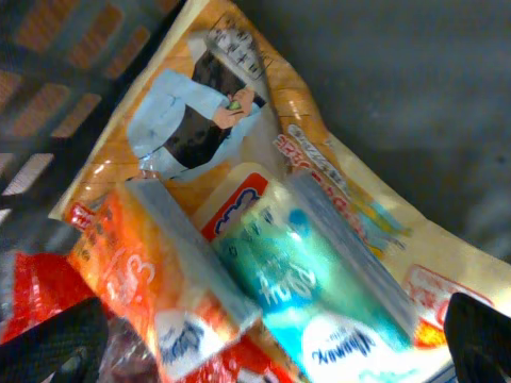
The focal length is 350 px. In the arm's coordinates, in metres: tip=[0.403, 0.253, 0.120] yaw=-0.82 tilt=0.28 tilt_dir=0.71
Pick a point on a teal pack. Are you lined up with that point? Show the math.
Teal pack: pixel (303, 282)
Where the gripper would land: (275, 268)
Offset right in the image ≈ 0.010 m
Offset up in the image ≈ -0.004 m
Image right, in the arm's axes = (cos(yaw), sin(yaw)) = (cos(-0.82), sin(-0.82)) = (0.682, -0.731)
Image up, in the arm's axes = (-sin(yaw), cos(yaw)) = (0.731, 0.682)
Move = offset right × image right + offset up × image up = 0.010 × (0.682, -0.731) + (-0.004) × (0.731, 0.682) = (0.004, -0.010) m
Goal = tip + move = (0.403, 0.253) + (0.004, -0.010) = (0.407, 0.243) m
Distance to move = √(0.004² + (-0.010)²) = 0.011 m
Lined up (within 0.02 m)? 0.011 < 0.02, so yes
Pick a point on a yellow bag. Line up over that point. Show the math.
Yellow bag: pixel (203, 106)
Where the gripper would land: (275, 268)
Offset right in the image ≈ -0.031 m
Offset up in the image ≈ 0.059 m
Image right, in the arm's axes = (cos(yaw), sin(yaw)) = (cos(-0.82), sin(-0.82)) = (0.682, -0.731)
Image up, in the arm's axes = (-sin(yaw), cos(yaw)) = (0.731, 0.682)
Move = offset right × image right + offset up × image up = -0.031 × (0.682, -0.731) + 0.059 × (0.731, 0.682) = (0.022, 0.063) m
Goal = tip + move = (0.403, 0.253) + (0.022, 0.063) = (0.425, 0.316) m
Distance to move = √(0.022² + 0.063²) = 0.067 m
Lined up to begin with (within 0.02 m)? 0.067 ≥ 0.02, so no
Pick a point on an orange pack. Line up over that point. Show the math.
Orange pack: pixel (139, 265)
Where the gripper would land: (275, 268)
Offset right in the image ≈ -0.050 m
Offset up in the image ≈ 0.000 m
Image right, in the arm's axes = (cos(yaw), sin(yaw)) = (cos(-0.82), sin(-0.82)) = (0.682, -0.731)
Image up, in the arm's axes = (-sin(yaw), cos(yaw)) = (0.731, 0.682)
Move = offset right × image right + offset up × image up = -0.050 × (0.682, -0.731) + 0.000 × (0.731, 0.682) = (-0.034, 0.037) m
Goal = tip + move = (0.403, 0.253) + (-0.034, 0.037) = (0.369, 0.290) m
Distance to move = √((-0.034)² + 0.037²) = 0.050 m
Lined up to begin with (within 0.02 m)? 0.050 ≥ 0.02, so no
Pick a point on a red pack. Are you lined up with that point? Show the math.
Red pack: pixel (33, 293)
Where the gripper would land: (275, 268)
Offset right in the image ≈ -0.103 m
Offset up in the image ≈ -0.020 m
Image right, in the arm's axes = (cos(yaw), sin(yaw)) = (cos(-0.82), sin(-0.82)) = (0.682, -0.731)
Image up, in the arm's axes = (-sin(yaw), cos(yaw)) = (0.731, 0.682)
Move = offset right × image right + offset up × image up = -0.103 × (0.682, -0.731) + (-0.020) × (0.731, 0.682) = (-0.085, 0.062) m
Goal = tip + move = (0.403, 0.253) + (-0.085, 0.062) = (0.318, 0.315) m
Distance to move = √((-0.085)² + 0.062²) = 0.105 m
Lined up (within 0.02 m)? 0.105 ≥ 0.02, so no
